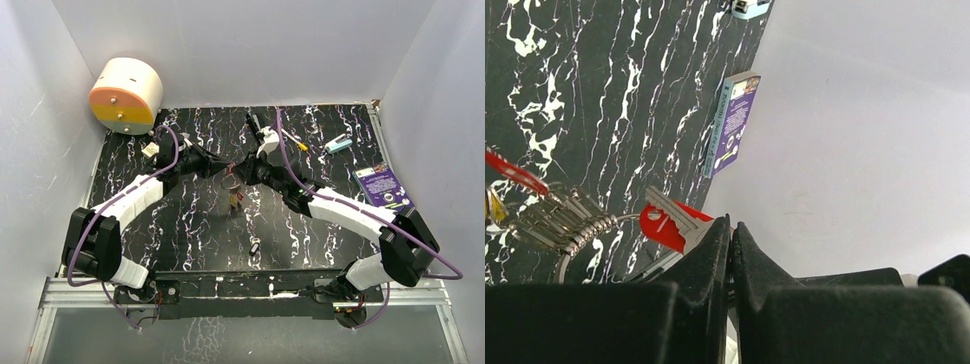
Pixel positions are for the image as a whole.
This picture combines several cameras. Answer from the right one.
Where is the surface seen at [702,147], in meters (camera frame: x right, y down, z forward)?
(-0.046, -0.064, 0.627)

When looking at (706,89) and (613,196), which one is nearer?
(613,196)

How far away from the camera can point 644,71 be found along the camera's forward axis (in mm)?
368

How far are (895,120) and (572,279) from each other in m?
0.640

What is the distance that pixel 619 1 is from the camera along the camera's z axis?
291mm

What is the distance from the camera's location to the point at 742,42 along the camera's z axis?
603 mm

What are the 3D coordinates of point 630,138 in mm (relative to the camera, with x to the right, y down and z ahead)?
(-112, -50, 395)

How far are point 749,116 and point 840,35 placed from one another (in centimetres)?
24.7

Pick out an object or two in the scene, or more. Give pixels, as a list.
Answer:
- red-headed key [670,221]
- keyring [622,220]

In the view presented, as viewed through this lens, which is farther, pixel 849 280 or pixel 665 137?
pixel 665 137

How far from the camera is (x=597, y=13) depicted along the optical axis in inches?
10.80

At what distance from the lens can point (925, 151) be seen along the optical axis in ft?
2.207

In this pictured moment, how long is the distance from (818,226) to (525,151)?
0.623 meters

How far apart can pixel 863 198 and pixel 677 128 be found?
0.443m

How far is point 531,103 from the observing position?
0.251 metres

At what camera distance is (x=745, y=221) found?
0.805m

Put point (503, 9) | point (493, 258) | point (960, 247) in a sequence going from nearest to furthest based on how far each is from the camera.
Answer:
point (503, 9) < point (493, 258) < point (960, 247)

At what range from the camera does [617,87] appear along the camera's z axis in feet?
1.103
